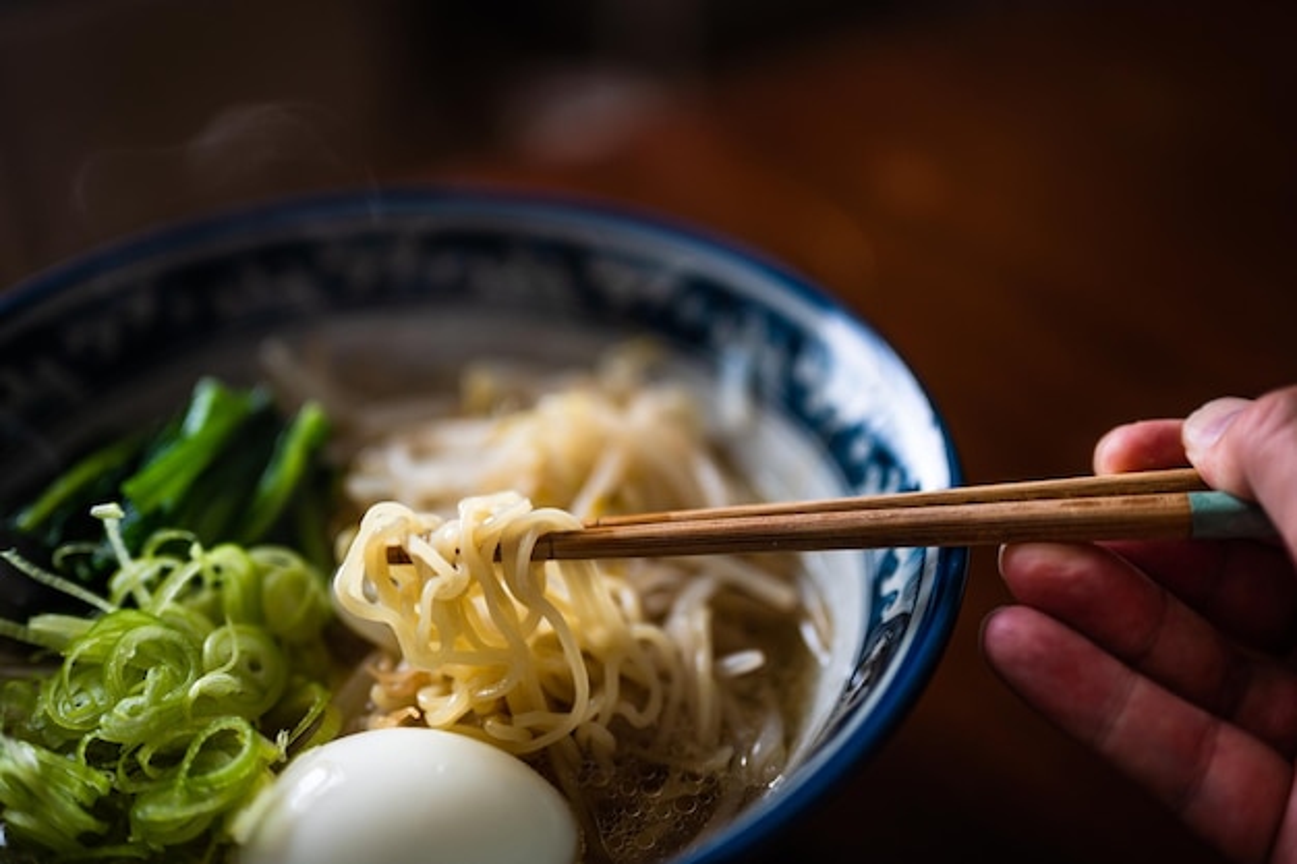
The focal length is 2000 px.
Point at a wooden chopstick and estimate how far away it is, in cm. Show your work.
Location: (931, 521)
Opposite edges: (390, 558), (1254, 508)
Apparent size = sqrt((1254 - 390)^2 + (558 - 508)^2) = 865 px
Physical size: about 15.5 cm
Distance = focal length * physical size / apparent size = 2000 * 15.5 / 865 = 35.8 cm
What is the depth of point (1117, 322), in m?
0.526
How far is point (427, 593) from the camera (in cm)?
37.1
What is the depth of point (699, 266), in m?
0.460
